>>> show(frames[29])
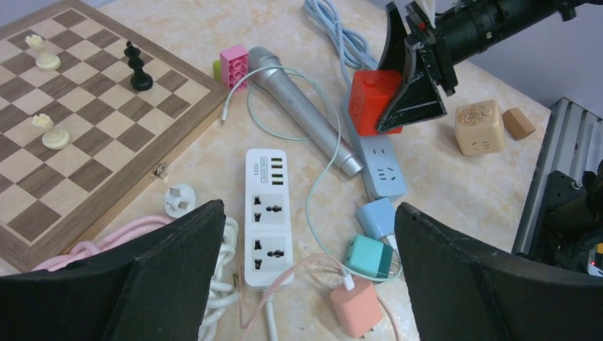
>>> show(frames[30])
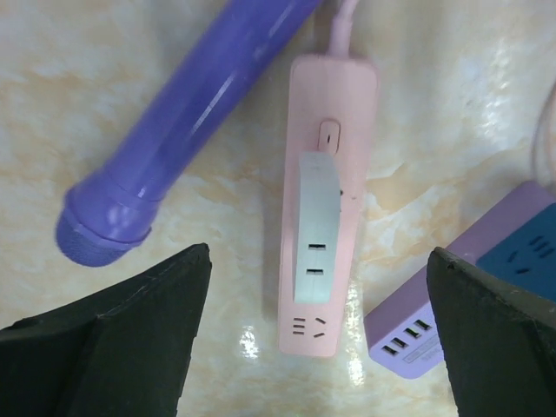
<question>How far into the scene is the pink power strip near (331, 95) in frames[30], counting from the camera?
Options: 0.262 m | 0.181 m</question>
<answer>0.181 m</answer>
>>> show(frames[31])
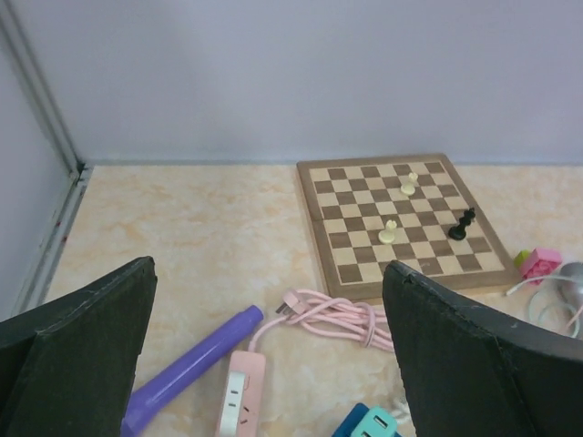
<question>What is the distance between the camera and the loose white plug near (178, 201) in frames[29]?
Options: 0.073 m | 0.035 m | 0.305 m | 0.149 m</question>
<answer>0.305 m</answer>
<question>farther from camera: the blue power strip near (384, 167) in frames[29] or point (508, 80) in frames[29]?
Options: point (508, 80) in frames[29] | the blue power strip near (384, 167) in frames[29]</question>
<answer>point (508, 80) in frames[29]</answer>
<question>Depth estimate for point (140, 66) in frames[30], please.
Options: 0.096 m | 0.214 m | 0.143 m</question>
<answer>0.214 m</answer>
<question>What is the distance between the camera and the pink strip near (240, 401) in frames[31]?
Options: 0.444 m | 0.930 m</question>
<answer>0.444 m</answer>
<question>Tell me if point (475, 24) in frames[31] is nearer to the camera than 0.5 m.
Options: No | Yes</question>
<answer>No</answer>
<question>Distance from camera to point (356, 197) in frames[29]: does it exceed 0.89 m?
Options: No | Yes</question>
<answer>No</answer>
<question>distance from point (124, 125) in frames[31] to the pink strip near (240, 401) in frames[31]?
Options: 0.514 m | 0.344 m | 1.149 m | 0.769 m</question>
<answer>0.514 m</answer>
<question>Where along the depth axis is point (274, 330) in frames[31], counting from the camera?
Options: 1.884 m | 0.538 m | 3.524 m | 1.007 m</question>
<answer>0.538 m</answer>
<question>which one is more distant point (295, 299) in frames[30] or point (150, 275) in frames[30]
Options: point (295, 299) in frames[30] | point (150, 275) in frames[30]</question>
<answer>point (295, 299) in frames[30]</answer>
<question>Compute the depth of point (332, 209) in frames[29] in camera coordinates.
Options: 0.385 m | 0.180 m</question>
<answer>0.385 m</answer>
